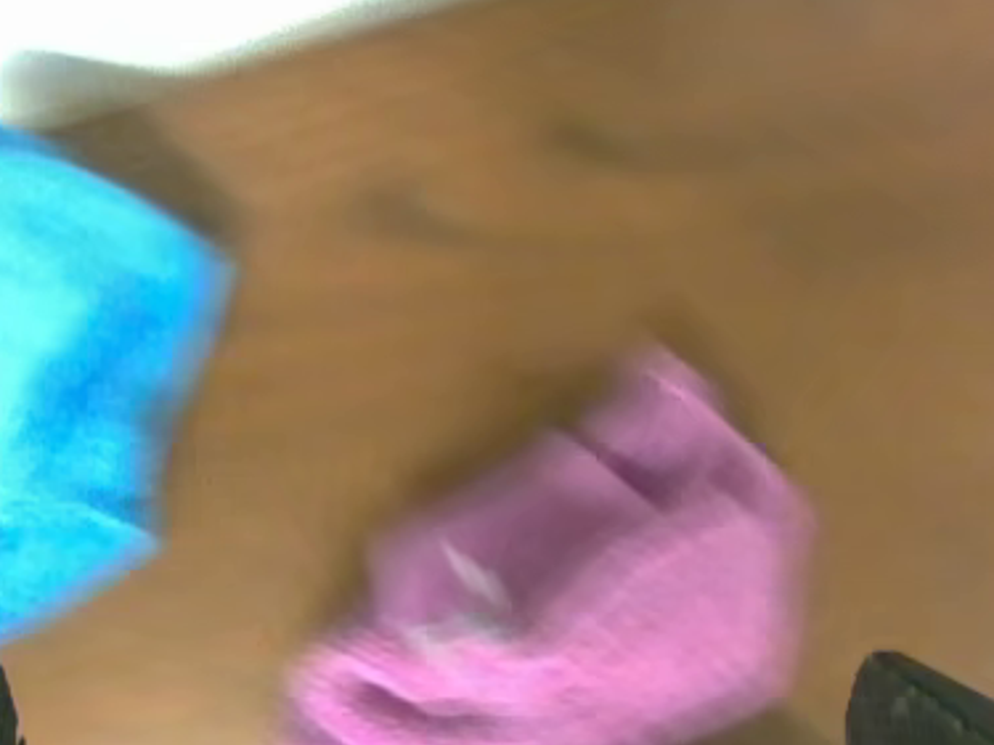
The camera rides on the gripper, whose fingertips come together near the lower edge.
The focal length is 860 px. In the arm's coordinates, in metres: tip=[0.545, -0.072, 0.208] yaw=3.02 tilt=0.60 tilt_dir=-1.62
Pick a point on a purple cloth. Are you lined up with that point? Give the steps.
Purple cloth: pixel (571, 637)
Where the gripper would land if it went straight down: (450, 618)
Error right in the image ~ 0.035 m
Error up in the image ~ -0.004 m
Image right, in the arm's axes = (cos(yaw), sin(yaw)) = (cos(3.02), sin(3.02)) = (-0.993, 0.121)
Image up, in the arm's axes = (-sin(yaw), cos(yaw)) = (-0.121, -0.993)
Move = error right * image right + error up * image up = 0.035 * (-0.993, 0.121) + (-0.004) * (-0.121, -0.993) = (-0.034, 0.008) m
New position = tip + move = (0.545, -0.072) + (-0.034, 0.008) = (0.511, -0.064) m
Length of the move = sqrt((-0.034)**2 + 0.008**2) = 0.035 m
Lined up (within 0.02 m)? 0.035 >= 0.02, so no
